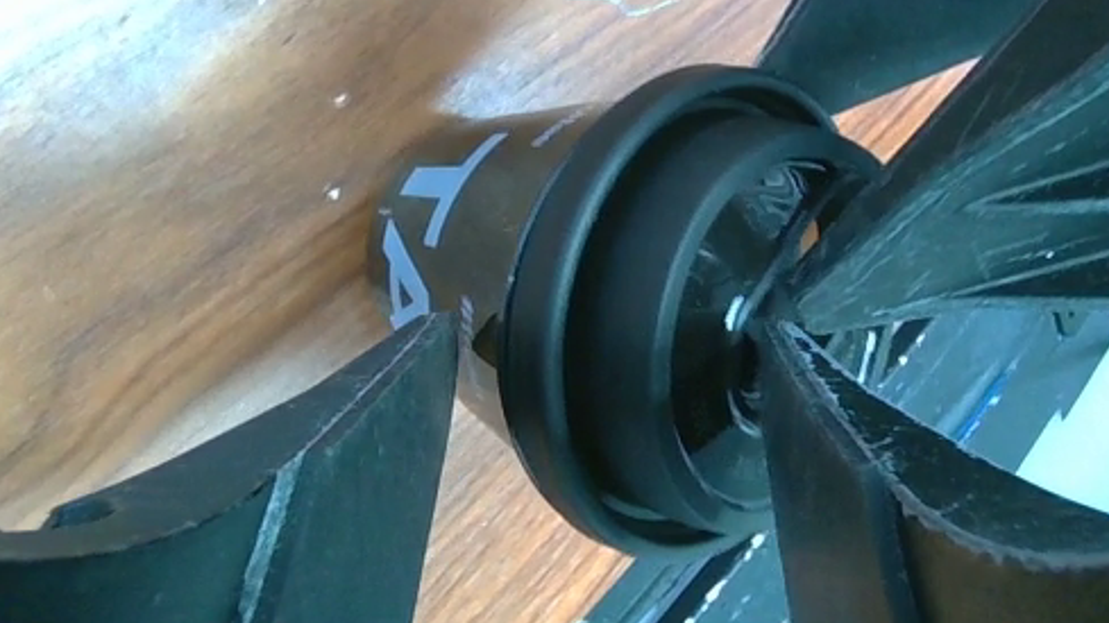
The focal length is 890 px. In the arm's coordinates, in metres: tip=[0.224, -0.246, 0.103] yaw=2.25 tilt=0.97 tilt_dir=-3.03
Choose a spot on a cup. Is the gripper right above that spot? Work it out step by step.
Cup: at (481, 209)
Spot straight below the gripper: (605, 338)
Error right in the picture ≈ -0.011 m
Error up in the picture ≈ 0.020 m
Picture right, in the arm's axes = (cos(yaw), sin(yaw)) = (cos(2.25), sin(2.25)) = (-0.628, 0.778)
Picture up, in the arm's axes = (-sin(yaw), cos(yaw)) = (-0.778, -0.628)
Move = error right * picture right + error up * picture up = -0.011 * (-0.628, 0.778) + 0.020 * (-0.778, -0.628) = (-0.009, -0.021) m
Goal = tip + move = (0.224, -0.246) + (-0.009, -0.021) = (0.215, -0.267) m
Length of the move = sqrt((-0.009)^2 + (-0.021)^2) = 0.023 m
Lined up (within 0.02 m)? 0.023 >= 0.02, so no
